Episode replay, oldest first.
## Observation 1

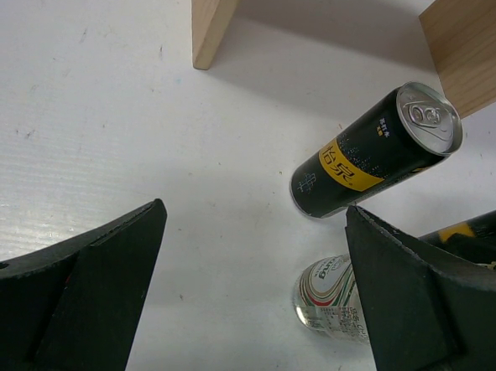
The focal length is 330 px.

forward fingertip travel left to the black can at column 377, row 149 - 65 mm
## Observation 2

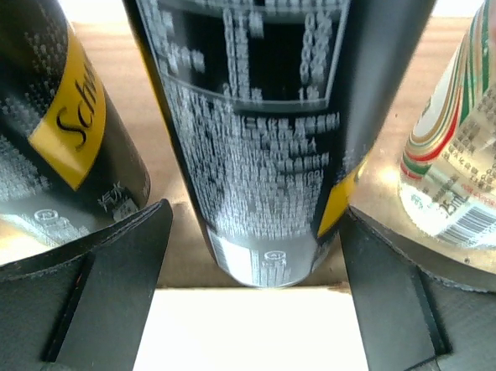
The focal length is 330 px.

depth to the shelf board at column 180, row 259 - 141 mm
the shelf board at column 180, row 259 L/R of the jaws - left
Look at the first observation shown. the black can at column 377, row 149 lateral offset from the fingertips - right by 76 mm
